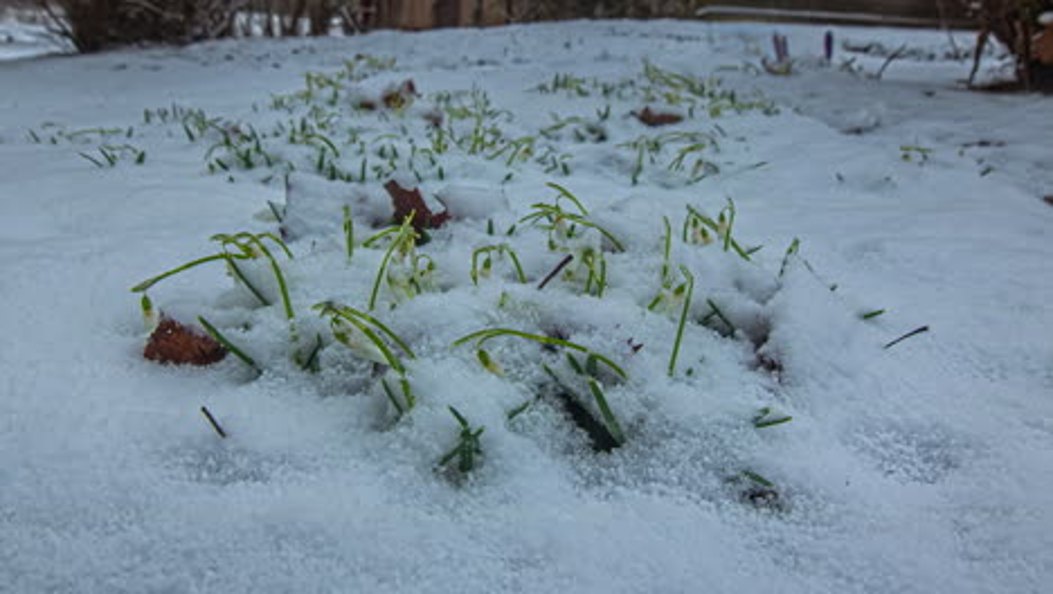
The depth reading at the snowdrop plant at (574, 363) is 453 mm.
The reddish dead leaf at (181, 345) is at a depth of 492 mm.
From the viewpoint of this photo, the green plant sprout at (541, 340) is 463 mm away.
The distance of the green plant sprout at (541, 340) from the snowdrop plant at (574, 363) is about 24 mm.
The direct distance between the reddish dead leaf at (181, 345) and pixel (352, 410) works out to 123 mm.
